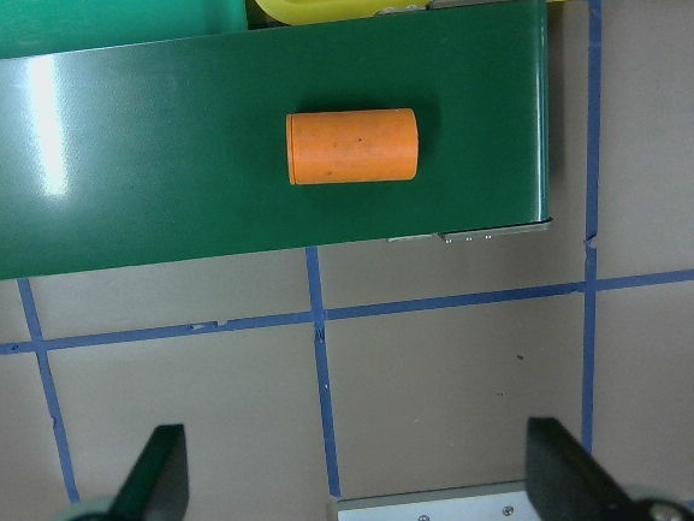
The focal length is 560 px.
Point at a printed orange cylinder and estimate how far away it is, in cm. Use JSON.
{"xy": [366, 144], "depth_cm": 34.6}
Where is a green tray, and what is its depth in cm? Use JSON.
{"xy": [131, 154], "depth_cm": 38.1}
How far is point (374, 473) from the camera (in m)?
0.527
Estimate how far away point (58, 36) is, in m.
0.426
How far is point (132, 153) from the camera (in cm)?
38.1
